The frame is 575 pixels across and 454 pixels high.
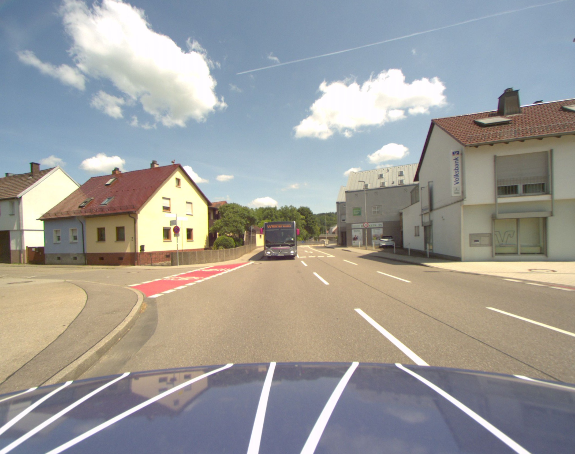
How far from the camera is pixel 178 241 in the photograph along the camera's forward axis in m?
22.6

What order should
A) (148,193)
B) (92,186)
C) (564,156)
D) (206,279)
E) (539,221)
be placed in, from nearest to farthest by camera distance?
(206,279)
(564,156)
(539,221)
(148,193)
(92,186)

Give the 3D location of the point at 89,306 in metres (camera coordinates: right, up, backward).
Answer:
(-4.97, -2.00, -5.69)

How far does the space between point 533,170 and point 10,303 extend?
69.8 ft

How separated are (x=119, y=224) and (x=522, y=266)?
85.1 ft

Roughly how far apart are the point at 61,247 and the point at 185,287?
69.1 feet

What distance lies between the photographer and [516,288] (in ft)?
26.0

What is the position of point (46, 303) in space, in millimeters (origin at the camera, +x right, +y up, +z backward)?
(-6430, -2052, -6003)

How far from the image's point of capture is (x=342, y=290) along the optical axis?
7999mm

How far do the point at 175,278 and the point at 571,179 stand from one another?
63.6 feet

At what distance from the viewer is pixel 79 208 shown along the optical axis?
842 inches

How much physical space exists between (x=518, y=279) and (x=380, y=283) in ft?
16.8

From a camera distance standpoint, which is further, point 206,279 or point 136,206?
point 136,206

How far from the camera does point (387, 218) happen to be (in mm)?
35441

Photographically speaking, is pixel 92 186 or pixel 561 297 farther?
pixel 92 186

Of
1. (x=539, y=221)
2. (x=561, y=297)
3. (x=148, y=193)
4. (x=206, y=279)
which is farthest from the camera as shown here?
(x=148, y=193)

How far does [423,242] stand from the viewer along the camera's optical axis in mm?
21303

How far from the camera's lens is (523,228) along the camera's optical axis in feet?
44.3

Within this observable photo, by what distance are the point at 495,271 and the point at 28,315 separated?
1607 cm

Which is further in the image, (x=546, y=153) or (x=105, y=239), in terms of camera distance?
(x=105, y=239)

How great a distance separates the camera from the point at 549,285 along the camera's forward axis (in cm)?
821

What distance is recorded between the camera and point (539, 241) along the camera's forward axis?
43.6 ft

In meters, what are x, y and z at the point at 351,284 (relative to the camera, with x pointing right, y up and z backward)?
(2.26, -2.10, -8.84)
